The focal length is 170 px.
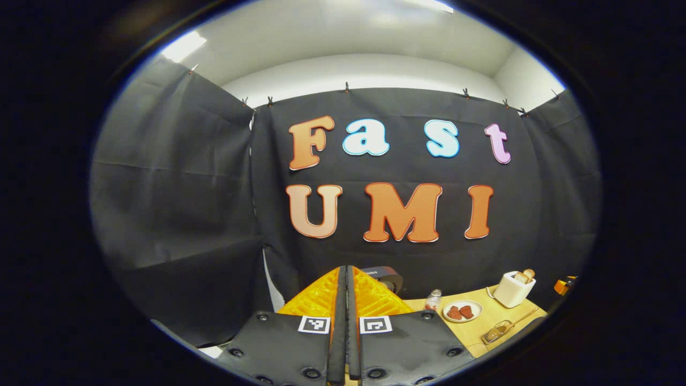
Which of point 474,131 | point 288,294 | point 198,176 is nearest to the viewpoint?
point 198,176

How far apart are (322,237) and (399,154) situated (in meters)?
0.603

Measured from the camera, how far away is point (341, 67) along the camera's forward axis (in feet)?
2.962

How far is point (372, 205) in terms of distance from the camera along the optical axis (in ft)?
2.534

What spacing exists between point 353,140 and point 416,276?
0.842m

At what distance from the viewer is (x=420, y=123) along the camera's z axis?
74.0 centimetres

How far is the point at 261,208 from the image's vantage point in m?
0.955

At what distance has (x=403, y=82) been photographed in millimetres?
820

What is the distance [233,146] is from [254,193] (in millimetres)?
357

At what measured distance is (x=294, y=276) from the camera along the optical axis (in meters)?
0.964

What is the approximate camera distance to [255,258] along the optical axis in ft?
2.823

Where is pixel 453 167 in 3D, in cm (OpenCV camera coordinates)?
(52.9, -15.1, 68.8)

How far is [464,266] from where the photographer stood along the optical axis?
2.081 feet

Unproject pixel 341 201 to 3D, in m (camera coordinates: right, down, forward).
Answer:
(-0.009, 0.036, 0.819)

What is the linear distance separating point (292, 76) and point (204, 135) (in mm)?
851

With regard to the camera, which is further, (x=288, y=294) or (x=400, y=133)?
(x=288, y=294)

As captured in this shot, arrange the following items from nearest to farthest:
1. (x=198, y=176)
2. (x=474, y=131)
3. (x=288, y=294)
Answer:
(x=198, y=176), (x=474, y=131), (x=288, y=294)

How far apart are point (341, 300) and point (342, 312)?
0.55 inches

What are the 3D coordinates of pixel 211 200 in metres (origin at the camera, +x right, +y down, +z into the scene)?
(-0.625, 0.027, 0.644)

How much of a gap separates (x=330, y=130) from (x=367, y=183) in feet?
1.294

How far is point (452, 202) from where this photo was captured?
68.3cm

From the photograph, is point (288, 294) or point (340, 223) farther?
point (288, 294)
